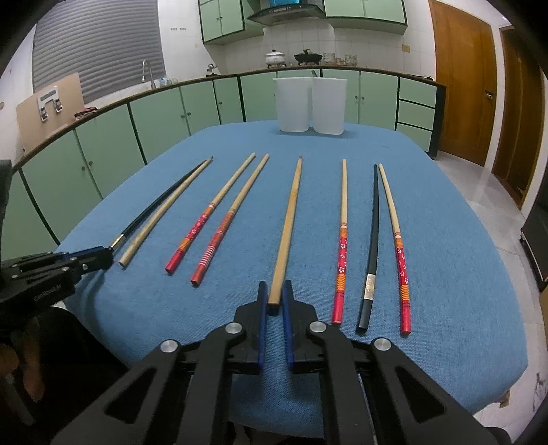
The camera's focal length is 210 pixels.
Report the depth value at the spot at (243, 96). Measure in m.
2.03 metres

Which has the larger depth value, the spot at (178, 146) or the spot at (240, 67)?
the spot at (240, 67)

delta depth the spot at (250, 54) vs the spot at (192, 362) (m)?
1.98 metres

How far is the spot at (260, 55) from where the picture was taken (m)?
2.01 metres

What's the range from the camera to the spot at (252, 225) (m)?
0.19 metres

